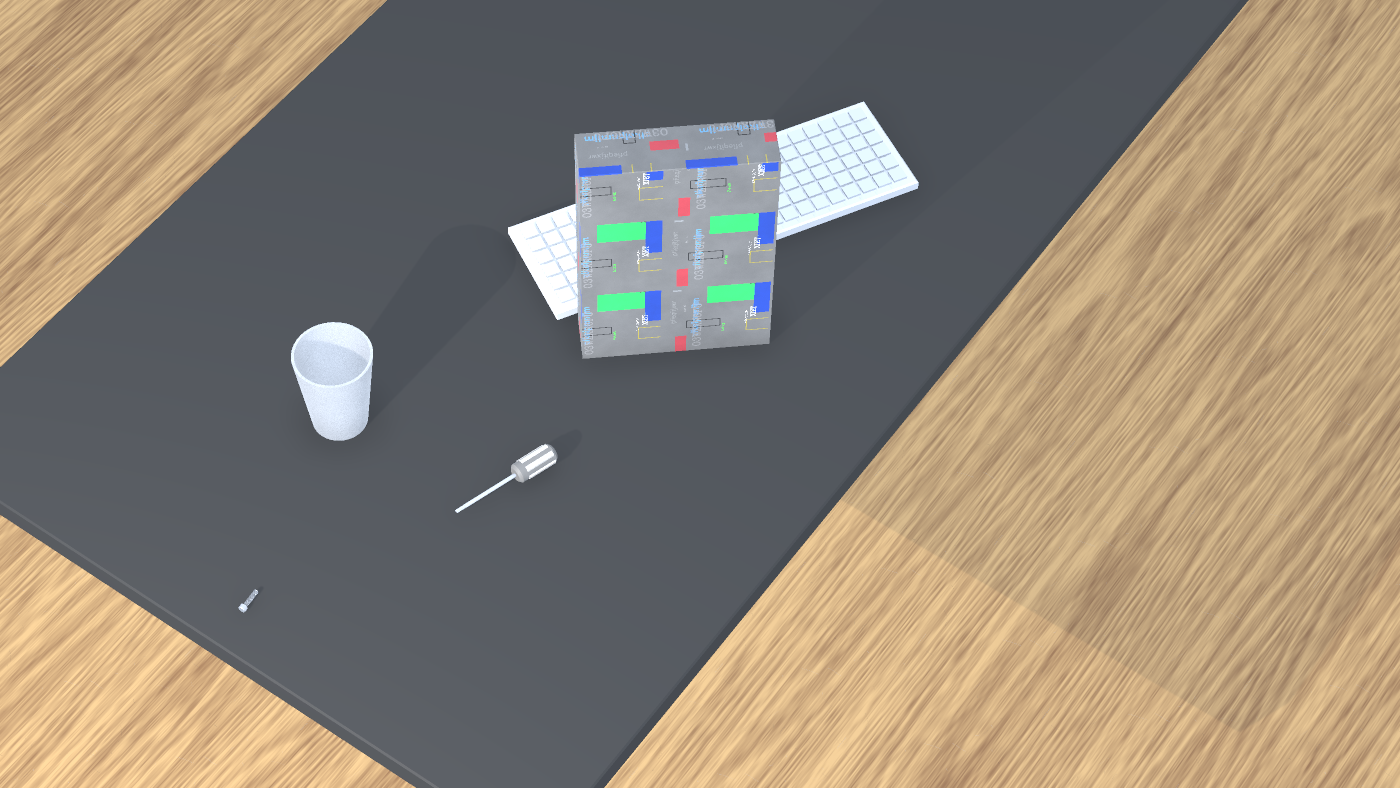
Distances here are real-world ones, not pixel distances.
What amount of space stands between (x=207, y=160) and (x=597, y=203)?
1.412m

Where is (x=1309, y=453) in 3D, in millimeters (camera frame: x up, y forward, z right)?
(-79, 3984, 806)

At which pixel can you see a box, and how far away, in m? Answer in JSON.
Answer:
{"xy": [676, 237], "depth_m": 3.023}

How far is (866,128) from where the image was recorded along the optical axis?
3.344m

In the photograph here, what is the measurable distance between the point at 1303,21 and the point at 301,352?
1962 millimetres

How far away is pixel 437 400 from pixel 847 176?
52.6 centimetres

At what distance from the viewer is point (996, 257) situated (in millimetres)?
3263

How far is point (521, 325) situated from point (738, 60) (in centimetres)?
44.7

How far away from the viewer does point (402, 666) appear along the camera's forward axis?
2.948 m

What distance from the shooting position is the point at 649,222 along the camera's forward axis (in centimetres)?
299.9

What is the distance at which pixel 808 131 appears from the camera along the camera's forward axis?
3.340 m

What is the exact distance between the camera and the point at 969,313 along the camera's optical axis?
3.217 meters

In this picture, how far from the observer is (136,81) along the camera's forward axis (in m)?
4.323

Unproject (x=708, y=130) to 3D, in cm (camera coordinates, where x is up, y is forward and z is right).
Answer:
(25.9, 296.7, 0.8)

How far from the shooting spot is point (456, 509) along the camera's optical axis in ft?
9.976

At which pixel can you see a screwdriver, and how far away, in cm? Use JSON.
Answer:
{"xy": [523, 469], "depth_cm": 306.2}

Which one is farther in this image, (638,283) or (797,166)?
(797,166)

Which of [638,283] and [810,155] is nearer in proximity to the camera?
[638,283]

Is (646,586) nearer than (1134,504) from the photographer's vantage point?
Yes
